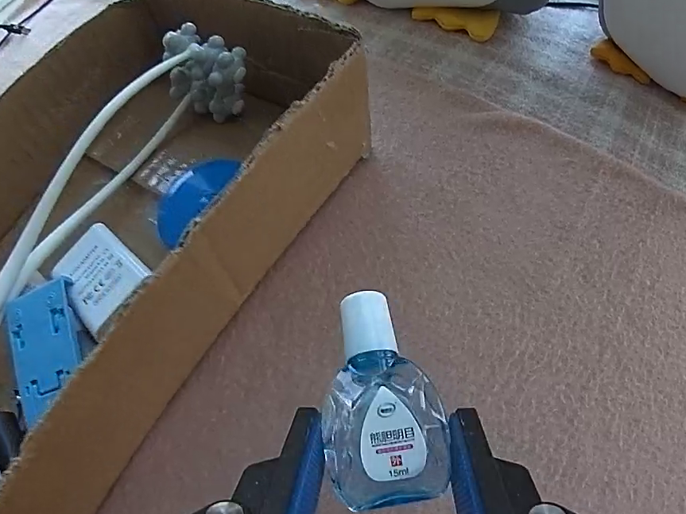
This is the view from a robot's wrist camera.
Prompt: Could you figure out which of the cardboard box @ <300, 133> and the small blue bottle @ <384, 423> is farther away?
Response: cardboard box

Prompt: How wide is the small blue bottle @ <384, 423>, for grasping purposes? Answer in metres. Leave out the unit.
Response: 0.028

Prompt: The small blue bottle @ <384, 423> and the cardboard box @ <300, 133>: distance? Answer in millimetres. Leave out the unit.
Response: 104

